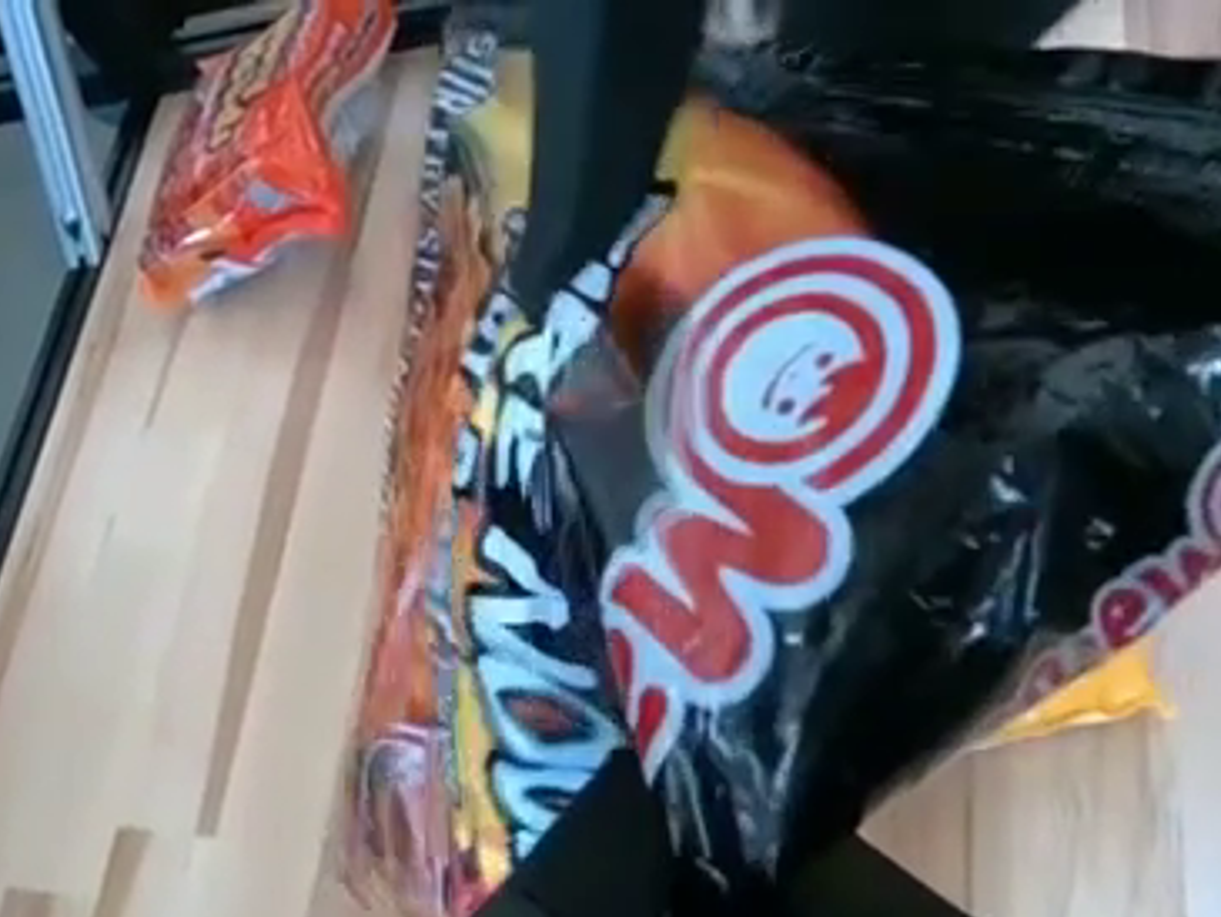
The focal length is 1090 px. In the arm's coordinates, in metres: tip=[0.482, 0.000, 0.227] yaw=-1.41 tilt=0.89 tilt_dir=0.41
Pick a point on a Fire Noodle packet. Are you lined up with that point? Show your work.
Fire Noodle packet: at (249, 199)
Going straight down, the gripper lands at: (675, 792)
Gap right in the picture ≈ -0.191 m
Gap up in the picture ≈ 0.313 m
Picture right, in the arm's axes = (cos(yaw), sin(yaw)) = (cos(-1.41), sin(-1.41)) = (0.160, -0.987)
Picture up, in the arm's axes = (-sin(yaw), cos(yaw)) = (0.987, 0.160)
Move = gap right · picture right + gap up · picture up = -0.191 · (0.160, -0.987) + 0.313 · (0.987, 0.160) = (0.278, 0.239) m
Goal = tip + move = (0.482, 0.000) + (0.278, 0.239) = (0.760, 0.239) m
Distance to move = √(0.278² + 0.239²) = 0.367 m
Lined up (within 0.02 m)? 0.367 ≥ 0.02, so no
